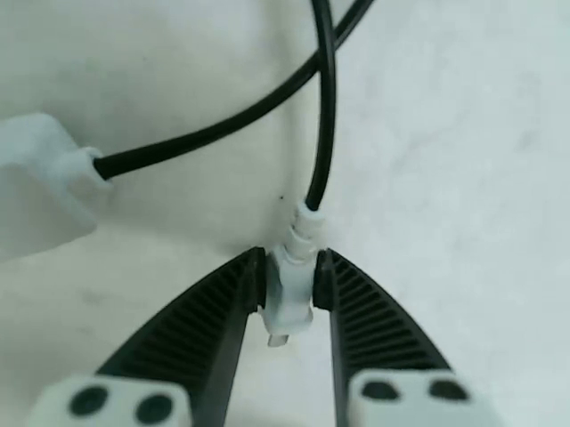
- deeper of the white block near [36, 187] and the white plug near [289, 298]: the white plug
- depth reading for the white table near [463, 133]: 4.1 in
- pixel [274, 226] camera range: 4.8 in
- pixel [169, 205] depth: 4.6 in
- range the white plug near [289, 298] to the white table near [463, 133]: 2.6 in
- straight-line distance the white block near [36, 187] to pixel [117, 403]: 2.0 in
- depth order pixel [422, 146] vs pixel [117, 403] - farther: pixel [422, 146]
